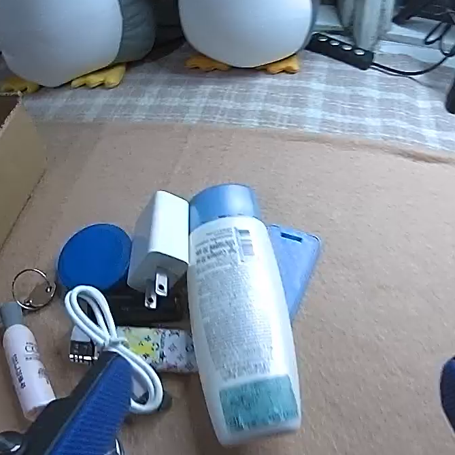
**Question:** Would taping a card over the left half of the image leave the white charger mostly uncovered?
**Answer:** No.

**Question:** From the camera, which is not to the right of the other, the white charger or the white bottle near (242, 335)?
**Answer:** The white charger.

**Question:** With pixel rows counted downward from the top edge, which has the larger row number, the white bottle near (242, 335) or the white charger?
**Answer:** The white bottle.

